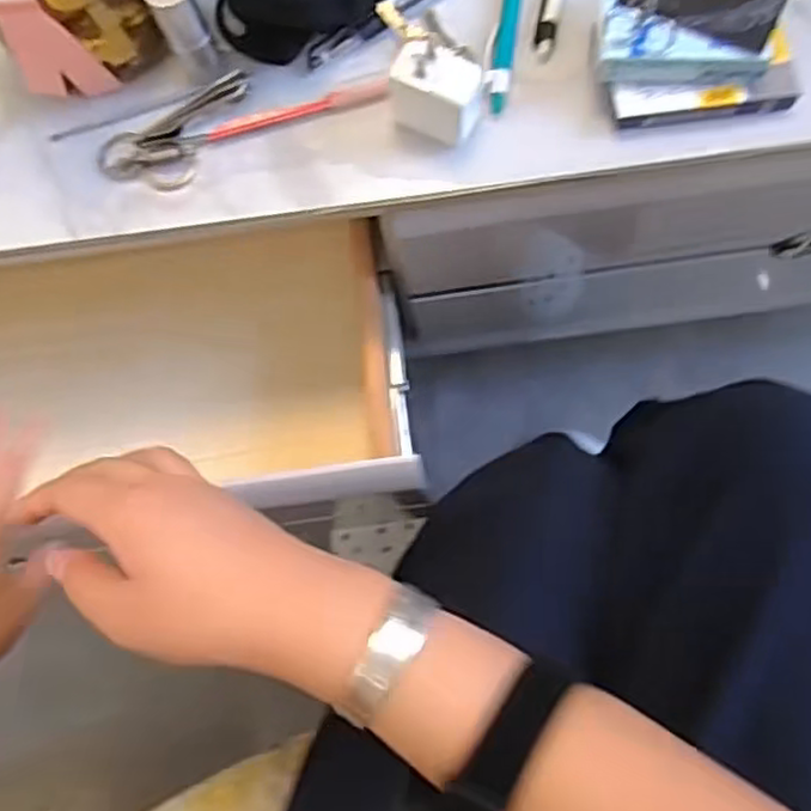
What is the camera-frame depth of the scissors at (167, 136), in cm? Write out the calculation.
Edges: (98, 165), (249, 82)
Real size parallel to the image plane ≈ 10.0 cm
Size in the image = √((249 - 98)² + (165 - 82)²) = 172 px
Focal length ≈ 790 px
Distance from the camera = focal length × real size / size in the image = 790 × 10.0 / 172 = 45.9 cm
